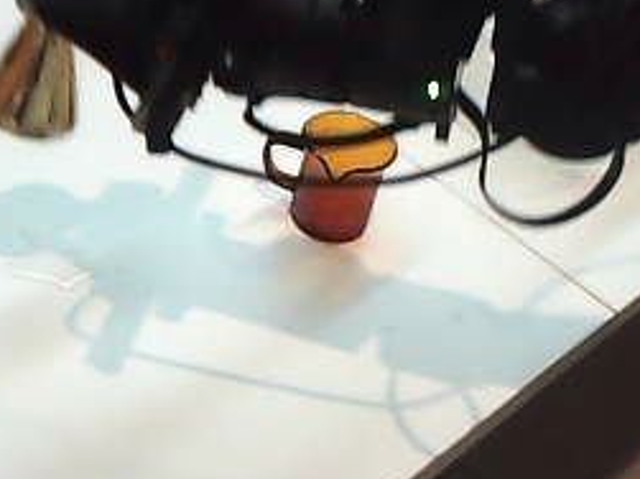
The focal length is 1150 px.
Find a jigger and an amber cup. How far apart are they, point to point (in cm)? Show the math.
Jigger: at (29, 87), depth ≈ 54.6 cm
Amber cup: at (335, 187), depth ≈ 67.5 cm
Gap across the image ≈ 15.1 cm
Depth gap = 67.5 − 54.6 = 12.9 cm
Distance = √(gap across the image² + depth gap²) = √(15.1² + 12.9²) = 19.9 cm
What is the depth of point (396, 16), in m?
0.48
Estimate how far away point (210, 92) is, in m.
0.80
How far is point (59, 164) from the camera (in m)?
0.71
